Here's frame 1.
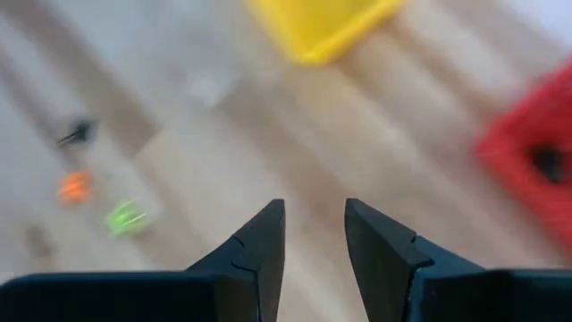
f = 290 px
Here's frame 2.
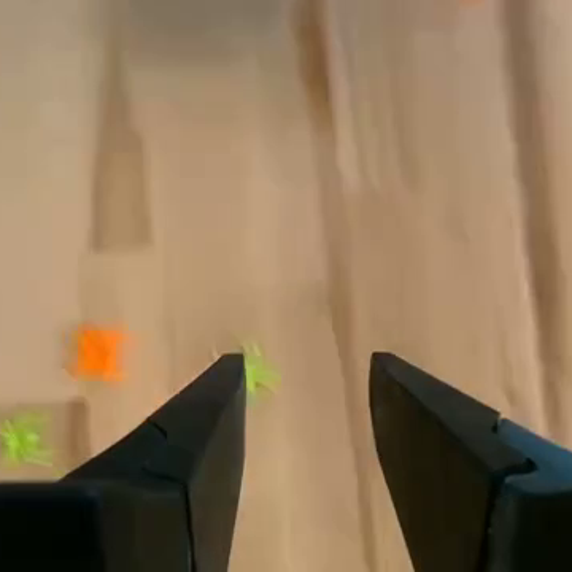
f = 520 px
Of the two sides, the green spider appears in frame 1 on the left.
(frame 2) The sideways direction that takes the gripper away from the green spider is right.
